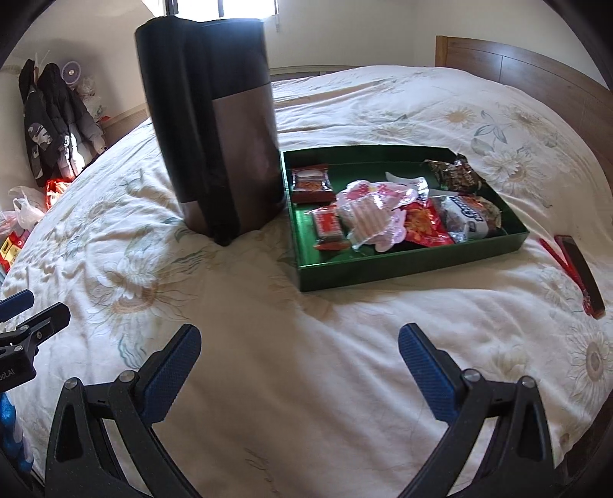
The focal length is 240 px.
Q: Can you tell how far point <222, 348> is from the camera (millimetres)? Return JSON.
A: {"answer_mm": 149}
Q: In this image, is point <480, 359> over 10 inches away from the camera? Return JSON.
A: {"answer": false}
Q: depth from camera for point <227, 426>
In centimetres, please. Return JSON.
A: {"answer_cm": 11.1}
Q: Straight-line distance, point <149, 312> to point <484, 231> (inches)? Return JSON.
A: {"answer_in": 13.7}
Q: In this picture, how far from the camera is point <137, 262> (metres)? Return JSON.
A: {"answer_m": 0.224}
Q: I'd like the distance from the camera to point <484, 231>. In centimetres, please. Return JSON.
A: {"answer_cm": 19.5}
